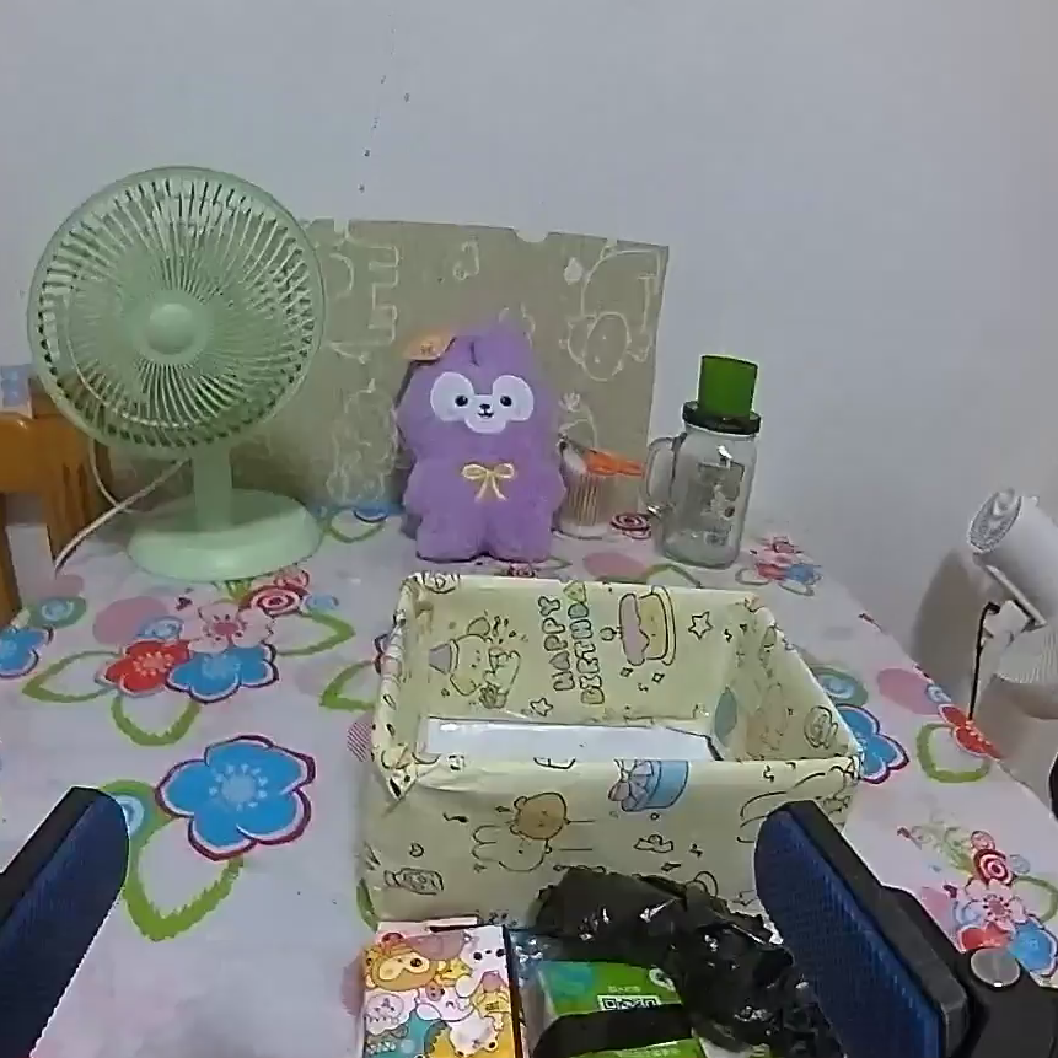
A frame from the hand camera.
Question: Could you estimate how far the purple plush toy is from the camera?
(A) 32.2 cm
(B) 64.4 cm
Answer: B

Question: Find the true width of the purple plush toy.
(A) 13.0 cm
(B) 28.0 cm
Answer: A

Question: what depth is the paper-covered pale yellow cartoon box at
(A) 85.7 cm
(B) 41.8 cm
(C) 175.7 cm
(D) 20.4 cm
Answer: B

